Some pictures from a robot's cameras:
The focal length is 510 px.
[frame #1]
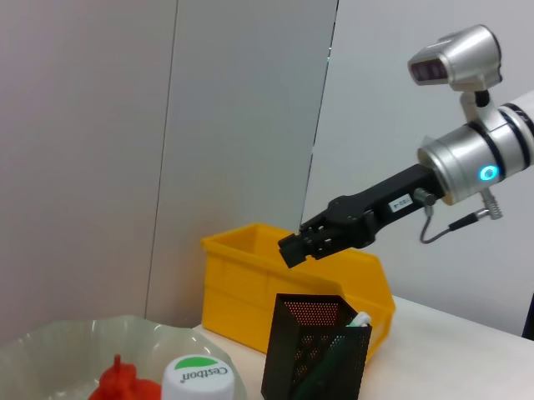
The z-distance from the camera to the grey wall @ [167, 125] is 57 cm.
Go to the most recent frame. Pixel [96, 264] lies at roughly 53 cm from the camera.
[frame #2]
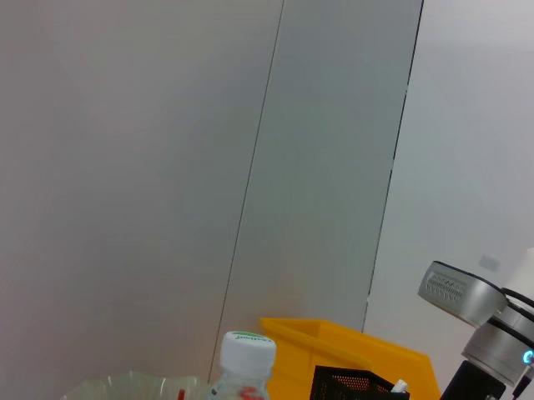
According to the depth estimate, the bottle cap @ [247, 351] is 29 cm from the camera.
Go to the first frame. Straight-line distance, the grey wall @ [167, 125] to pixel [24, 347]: 27 cm.
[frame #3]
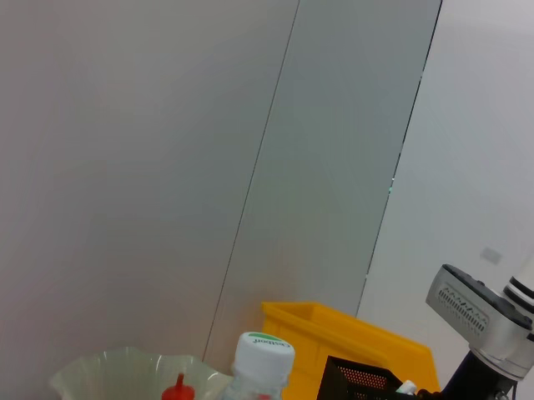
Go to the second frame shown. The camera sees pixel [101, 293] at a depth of 53 cm.
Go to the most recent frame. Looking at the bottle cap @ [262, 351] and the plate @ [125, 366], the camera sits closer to the bottle cap.
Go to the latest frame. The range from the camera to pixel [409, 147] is 98 cm.
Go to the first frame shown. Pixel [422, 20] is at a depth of 83 cm.
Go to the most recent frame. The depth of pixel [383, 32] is 84 cm.
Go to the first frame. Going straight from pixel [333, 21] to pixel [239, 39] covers 29 cm.
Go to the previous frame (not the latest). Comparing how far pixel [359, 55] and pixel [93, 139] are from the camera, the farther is pixel [359, 55].
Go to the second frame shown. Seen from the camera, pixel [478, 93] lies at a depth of 94 cm.
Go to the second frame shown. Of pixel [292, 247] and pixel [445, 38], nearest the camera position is pixel [292, 247].
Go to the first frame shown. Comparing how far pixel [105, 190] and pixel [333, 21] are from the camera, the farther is pixel [333, 21].
